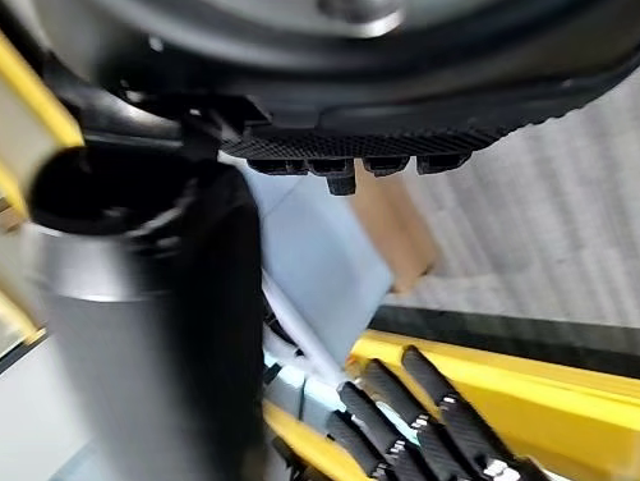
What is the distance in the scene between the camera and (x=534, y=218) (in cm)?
78.1

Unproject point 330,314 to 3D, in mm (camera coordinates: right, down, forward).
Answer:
(24, 162, 833)

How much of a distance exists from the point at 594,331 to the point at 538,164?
1.470 feet

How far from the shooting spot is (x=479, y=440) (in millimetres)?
194

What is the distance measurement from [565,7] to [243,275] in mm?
77

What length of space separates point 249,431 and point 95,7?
10.8 centimetres

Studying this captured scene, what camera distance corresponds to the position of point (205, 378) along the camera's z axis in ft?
0.31

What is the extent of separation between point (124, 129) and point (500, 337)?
1.21 m

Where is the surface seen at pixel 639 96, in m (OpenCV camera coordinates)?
(0.460, -0.207, 0.540)

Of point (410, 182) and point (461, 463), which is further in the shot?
point (410, 182)

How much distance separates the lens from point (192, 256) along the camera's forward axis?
0.08 metres

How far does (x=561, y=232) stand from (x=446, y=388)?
696 millimetres

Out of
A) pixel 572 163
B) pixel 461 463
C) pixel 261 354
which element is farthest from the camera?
pixel 572 163

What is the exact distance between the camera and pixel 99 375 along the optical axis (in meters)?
0.09

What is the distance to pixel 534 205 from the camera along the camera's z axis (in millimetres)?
765

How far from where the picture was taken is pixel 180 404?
0.09m

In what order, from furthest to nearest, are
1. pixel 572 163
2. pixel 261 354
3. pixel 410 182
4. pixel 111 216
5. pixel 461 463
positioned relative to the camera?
pixel 410 182
pixel 572 163
pixel 461 463
pixel 261 354
pixel 111 216

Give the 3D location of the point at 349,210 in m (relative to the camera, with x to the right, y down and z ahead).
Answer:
(0.071, -0.068, 0.906)

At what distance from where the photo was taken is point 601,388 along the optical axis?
702 millimetres

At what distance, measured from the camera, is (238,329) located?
97mm

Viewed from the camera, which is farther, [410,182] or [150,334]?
[410,182]

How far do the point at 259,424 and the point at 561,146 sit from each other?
0.73 metres
